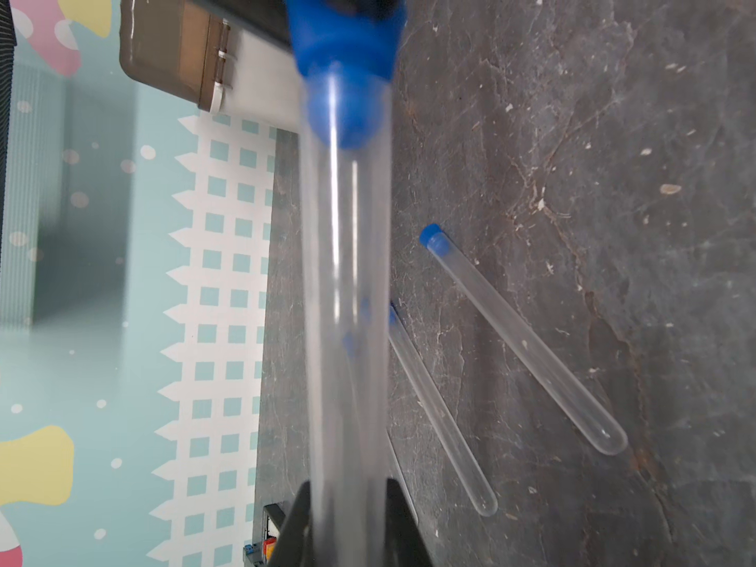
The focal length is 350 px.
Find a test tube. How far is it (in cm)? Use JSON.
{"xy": [594, 420], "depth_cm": 16.0}
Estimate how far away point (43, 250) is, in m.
0.498
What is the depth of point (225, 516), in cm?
61.4
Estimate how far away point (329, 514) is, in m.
0.064
